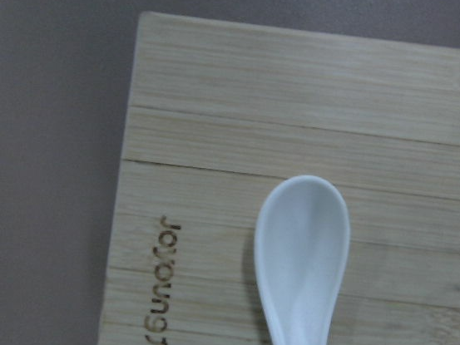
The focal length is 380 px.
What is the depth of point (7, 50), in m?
0.173
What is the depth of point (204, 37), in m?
0.161
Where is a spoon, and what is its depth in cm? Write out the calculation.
Location: (302, 230)
Opposite edges: (257, 282), (340, 282)
Span in the image = 340 − 257 = 83 px
True span ≈ 3.2 cm
Distance = focal length × true span ÷ span in the image = 380 × 3.2 ÷ 83 = 14.7 cm
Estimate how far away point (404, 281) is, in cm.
15.9
